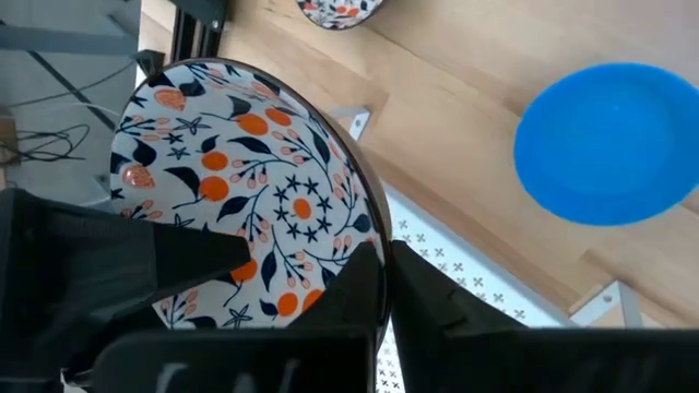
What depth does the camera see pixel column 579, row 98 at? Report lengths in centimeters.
28.9
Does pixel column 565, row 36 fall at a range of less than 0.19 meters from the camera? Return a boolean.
false
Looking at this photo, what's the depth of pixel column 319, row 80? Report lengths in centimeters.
42.7
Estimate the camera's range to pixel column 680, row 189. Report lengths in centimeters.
24.4
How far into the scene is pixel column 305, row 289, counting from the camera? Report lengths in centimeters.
15.7
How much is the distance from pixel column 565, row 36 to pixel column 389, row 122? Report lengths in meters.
0.177
